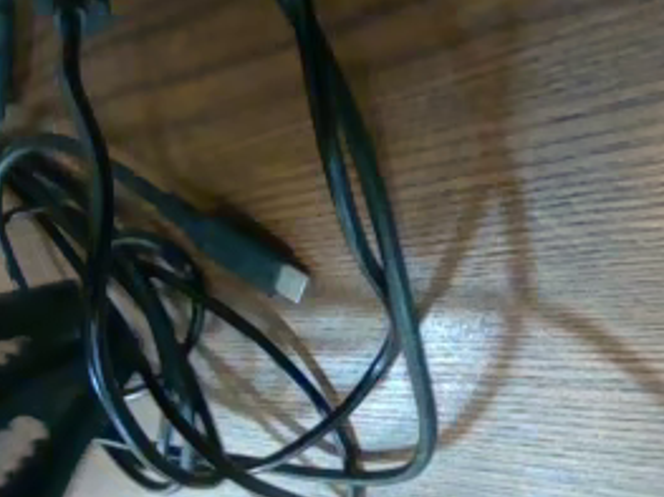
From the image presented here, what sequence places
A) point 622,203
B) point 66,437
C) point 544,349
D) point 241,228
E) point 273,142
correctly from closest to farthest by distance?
point 622,203
point 544,349
point 273,142
point 241,228
point 66,437

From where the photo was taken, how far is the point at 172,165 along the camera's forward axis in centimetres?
21.5

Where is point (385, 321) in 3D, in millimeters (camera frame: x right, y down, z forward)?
(13, 17, 188)

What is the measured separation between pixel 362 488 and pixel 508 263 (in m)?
0.10

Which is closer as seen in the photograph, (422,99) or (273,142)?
(422,99)

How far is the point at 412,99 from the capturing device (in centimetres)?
15.0

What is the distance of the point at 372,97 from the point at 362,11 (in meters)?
0.02

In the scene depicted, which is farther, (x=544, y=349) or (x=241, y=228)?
(x=241, y=228)

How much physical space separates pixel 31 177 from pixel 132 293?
0.05 meters

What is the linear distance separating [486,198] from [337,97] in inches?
1.38

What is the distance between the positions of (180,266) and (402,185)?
8.9 centimetres

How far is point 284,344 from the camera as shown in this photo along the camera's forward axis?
0.22 metres

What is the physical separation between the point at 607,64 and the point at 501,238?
0.04 m

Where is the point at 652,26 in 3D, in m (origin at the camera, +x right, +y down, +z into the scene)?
(0.046, -0.032, 0.113)

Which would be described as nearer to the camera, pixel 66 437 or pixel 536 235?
pixel 536 235

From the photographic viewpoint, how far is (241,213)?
20.5cm

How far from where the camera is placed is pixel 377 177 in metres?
0.16

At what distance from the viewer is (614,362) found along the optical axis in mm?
147

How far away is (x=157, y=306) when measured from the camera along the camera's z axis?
23.7cm

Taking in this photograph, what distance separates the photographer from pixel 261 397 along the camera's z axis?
0.25 m

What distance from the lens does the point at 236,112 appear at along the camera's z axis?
18.6 cm

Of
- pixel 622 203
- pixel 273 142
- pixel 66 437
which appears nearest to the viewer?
pixel 622 203

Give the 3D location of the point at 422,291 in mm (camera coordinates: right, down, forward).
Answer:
(20, 9, 174)
